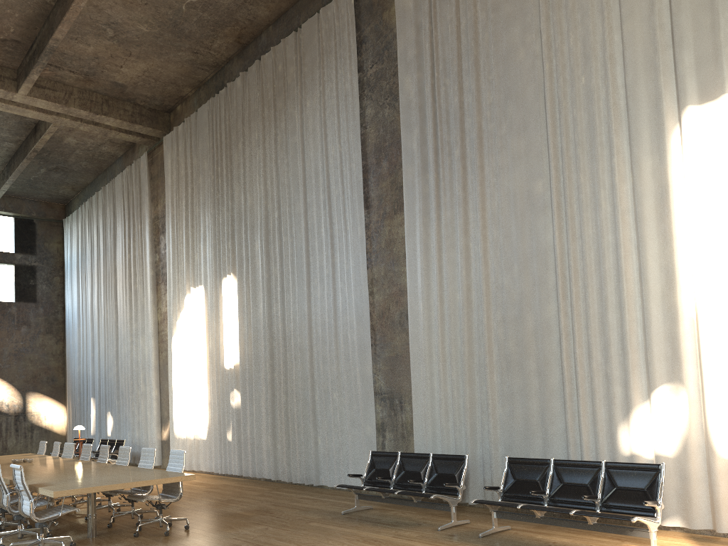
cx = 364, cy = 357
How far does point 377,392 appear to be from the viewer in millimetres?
10317

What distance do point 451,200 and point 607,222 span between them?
2.46m

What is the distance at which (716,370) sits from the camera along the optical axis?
6.27 m

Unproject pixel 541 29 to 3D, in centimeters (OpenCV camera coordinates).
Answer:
(221, -409, 779)

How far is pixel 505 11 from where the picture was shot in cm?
826

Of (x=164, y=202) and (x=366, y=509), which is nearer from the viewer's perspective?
(x=366, y=509)

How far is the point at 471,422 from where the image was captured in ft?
28.2

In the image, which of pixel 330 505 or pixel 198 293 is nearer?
pixel 330 505

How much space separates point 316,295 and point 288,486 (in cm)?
365

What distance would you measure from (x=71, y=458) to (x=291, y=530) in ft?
19.1

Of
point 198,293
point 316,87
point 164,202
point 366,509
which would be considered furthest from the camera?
point 164,202

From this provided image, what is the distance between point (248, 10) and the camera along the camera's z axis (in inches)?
487

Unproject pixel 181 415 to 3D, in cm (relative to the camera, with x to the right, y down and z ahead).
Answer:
(-450, 143, 1540)

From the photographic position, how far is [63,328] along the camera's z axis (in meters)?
23.3

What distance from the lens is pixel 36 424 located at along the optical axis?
2240cm

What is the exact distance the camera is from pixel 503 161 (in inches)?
325

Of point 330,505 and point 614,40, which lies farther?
point 330,505

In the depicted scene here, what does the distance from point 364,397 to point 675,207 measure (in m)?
5.44

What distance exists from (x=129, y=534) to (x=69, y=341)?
652 inches

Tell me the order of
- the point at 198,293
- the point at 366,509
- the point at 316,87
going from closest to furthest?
the point at 366,509 → the point at 316,87 → the point at 198,293

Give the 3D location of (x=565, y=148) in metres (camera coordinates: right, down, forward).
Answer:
(2.43, -2.52, 7.55)

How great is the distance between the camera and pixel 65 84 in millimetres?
14808

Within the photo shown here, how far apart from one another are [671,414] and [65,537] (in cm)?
693
